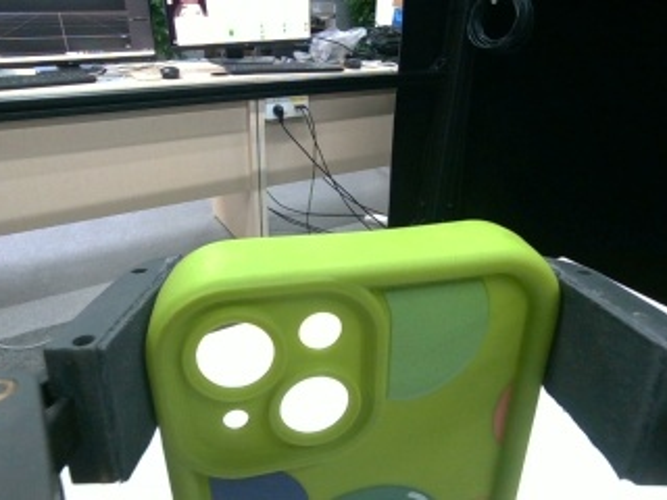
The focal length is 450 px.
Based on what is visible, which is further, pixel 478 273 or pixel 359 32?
pixel 359 32

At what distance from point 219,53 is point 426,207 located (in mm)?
1059

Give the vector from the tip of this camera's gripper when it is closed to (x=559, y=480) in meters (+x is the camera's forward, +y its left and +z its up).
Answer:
(0.237, -0.168, -0.169)

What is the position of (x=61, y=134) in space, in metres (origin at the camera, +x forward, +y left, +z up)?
(1.362, 0.843, 0.359)

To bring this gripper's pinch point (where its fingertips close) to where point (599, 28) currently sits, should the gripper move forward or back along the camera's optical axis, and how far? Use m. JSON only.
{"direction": "forward", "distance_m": 0.941}

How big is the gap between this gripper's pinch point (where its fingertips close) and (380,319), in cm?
3.4

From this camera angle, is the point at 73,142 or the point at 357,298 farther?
the point at 73,142

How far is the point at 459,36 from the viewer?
51.34 inches

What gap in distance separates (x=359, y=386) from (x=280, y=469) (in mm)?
23

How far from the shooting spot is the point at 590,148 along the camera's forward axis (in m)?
1.143

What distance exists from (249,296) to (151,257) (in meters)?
2.039

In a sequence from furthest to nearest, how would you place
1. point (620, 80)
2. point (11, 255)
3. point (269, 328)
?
point (11, 255)
point (620, 80)
point (269, 328)

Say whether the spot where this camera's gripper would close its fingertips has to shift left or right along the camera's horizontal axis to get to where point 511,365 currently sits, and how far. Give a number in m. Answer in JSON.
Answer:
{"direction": "right", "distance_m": 0.031}

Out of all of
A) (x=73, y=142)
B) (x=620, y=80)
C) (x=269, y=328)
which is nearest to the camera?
(x=269, y=328)

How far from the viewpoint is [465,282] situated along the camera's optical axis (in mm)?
84

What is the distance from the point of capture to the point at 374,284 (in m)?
0.079

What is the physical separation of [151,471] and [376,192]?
2.243 metres

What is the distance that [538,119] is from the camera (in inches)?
48.91

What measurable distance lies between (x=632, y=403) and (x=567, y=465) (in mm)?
351

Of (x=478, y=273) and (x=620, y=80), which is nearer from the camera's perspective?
(x=478, y=273)

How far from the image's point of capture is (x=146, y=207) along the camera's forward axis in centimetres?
161.5

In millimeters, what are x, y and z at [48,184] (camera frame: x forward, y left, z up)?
(1415, 918, 212)

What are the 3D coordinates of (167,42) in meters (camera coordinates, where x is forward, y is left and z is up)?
(1.697, 0.633, 0.793)

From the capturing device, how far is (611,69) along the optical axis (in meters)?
1.055

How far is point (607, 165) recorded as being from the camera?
1117 mm

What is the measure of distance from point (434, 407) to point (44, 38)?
6.328ft

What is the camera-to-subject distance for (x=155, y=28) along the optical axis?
167.8cm
